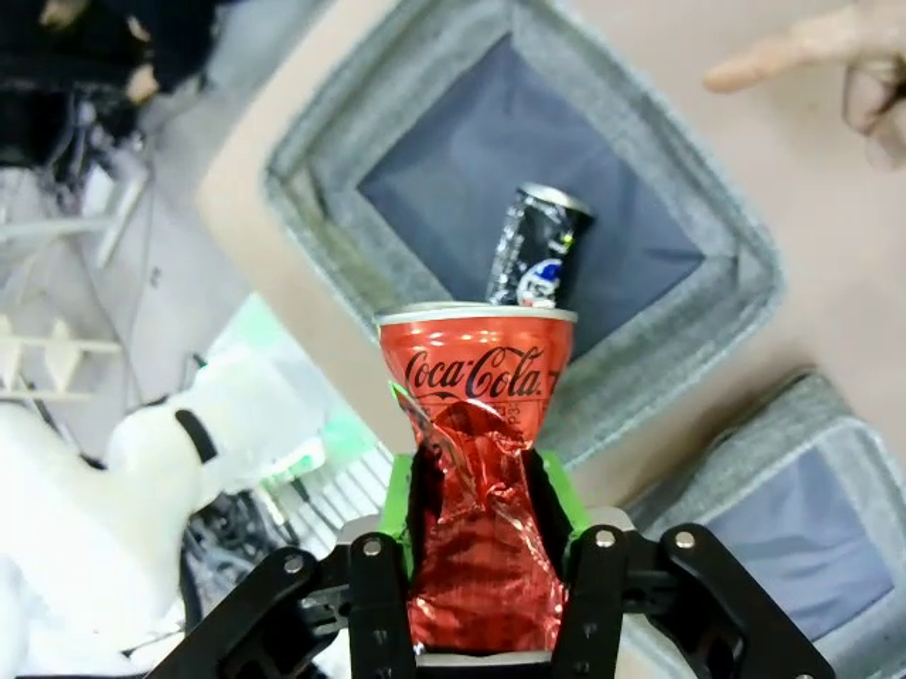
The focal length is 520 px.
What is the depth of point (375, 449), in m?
0.604
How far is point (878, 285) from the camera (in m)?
0.274
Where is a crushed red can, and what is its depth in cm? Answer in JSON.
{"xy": [479, 367], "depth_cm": 13.3}
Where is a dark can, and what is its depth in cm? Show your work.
Pixel: (545, 222)
Endpoints: (501, 236), (566, 263)
Size in the image = sqrt((566 - 501)^2 + (263 - 236)^2) = 70 px
True size: about 4.4 cm
Distance from the camera = focal length * true size / size in the image = 520 * 4.4 / 70 = 32.7 cm
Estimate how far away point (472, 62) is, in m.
0.331
